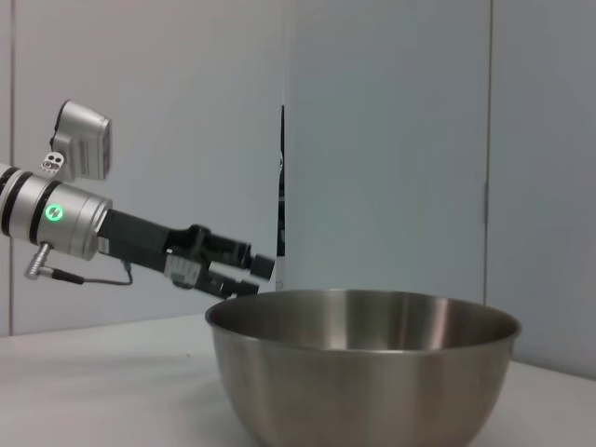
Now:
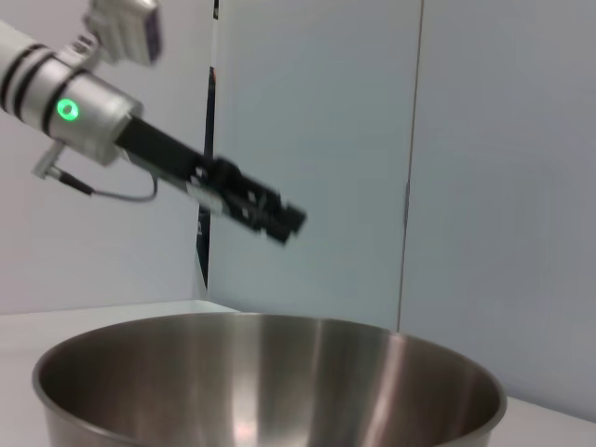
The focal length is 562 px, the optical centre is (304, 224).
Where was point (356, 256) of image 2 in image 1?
[437, 255]
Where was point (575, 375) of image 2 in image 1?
out of view
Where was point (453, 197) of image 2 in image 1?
[535, 192]
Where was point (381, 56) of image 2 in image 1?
[452, 61]
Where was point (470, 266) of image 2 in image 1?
[556, 259]
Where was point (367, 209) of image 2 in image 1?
[446, 209]
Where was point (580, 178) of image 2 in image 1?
out of view
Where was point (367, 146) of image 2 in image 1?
[442, 149]
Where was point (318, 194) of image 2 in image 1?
[394, 198]
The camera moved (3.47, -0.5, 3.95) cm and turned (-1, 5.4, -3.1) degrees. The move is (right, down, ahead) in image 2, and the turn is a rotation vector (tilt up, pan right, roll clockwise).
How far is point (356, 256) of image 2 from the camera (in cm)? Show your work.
Match in image 1: (437, 255)
Lens distortion: small
Corrected for the turn = (437, 255) rotated by (1, -5.4, 3.1) degrees = (380, 250)
Shift in x = 380 − 356 = 24 px
Pixels from centre = 380 − 304 = 76 px
Depth = (focal length × move right − pixels from centre × move ahead) ÷ shift = (562 × 3.47 − 76 × 3.95) ÷ 24 = (1950.14 − 300.2) ÷ 24 = 1649.94 ÷ 24 = 68.7 cm
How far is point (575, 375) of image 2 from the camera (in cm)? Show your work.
Match in image 1: out of view, so can't triangulate
Depth by eye ≈ 51.4 cm
